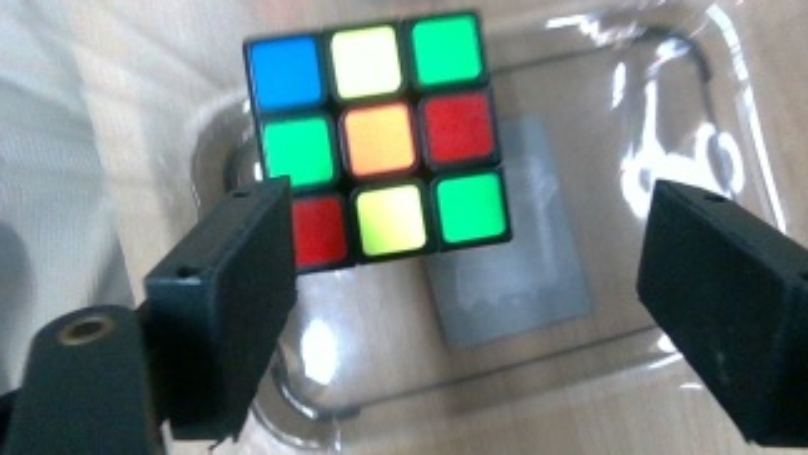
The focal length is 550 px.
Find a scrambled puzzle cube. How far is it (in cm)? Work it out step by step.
Pixel: (378, 141)
Opposite edges: (360, 25), (397, 259)
Span in the image = √((397 - 360)² + (259 - 25)²) = 237 px
Physical span ≈ 5.5 cm
Depth = focal length · physical span / span in the image = 550 · 5.5 / 237 = 12.8 cm
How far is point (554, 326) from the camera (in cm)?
18.8
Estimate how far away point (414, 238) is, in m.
0.13
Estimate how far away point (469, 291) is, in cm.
18.7
